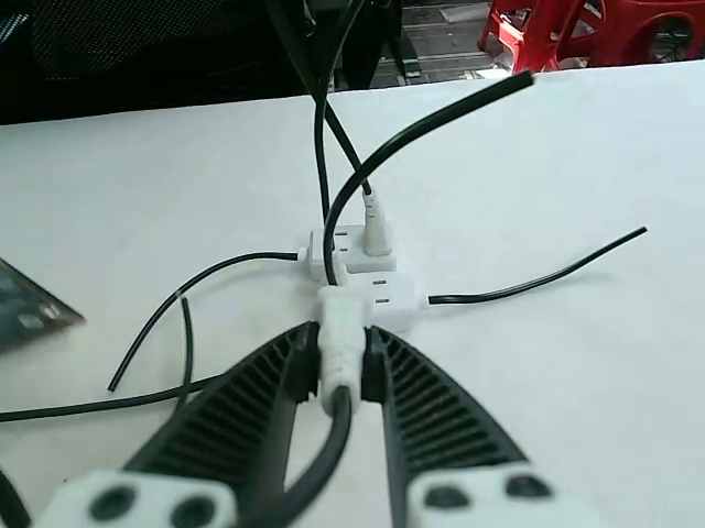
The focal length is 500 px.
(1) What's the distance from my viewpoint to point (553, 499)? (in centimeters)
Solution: Somewhere near 7.4 cm.
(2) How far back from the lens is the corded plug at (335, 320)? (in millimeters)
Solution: Looks like 132 mm.
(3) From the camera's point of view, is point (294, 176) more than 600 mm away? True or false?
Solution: false
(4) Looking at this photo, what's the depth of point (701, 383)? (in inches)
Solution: It's 9.5 in away.
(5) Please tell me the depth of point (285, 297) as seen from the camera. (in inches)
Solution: It's 10.9 in away.
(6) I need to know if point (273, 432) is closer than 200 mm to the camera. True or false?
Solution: true
